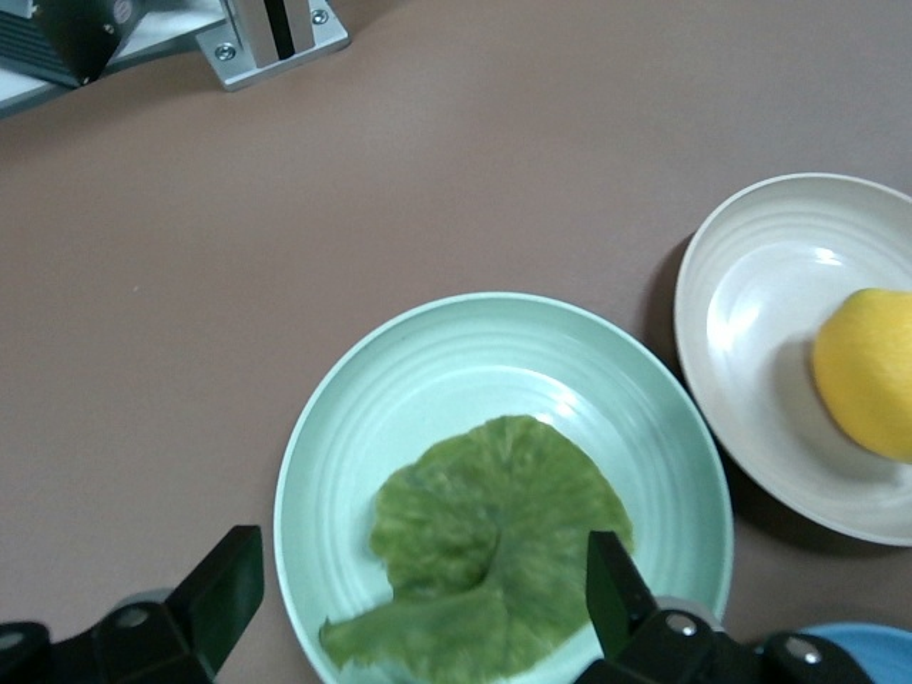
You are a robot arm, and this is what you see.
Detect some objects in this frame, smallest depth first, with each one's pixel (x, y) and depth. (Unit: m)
green lettuce leaf: [482, 540], 0.246 m
yellow lemon: [862, 354], 0.251 m
light green plate: [436, 371], 0.271 m
white plate: [758, 280], 0.311 m

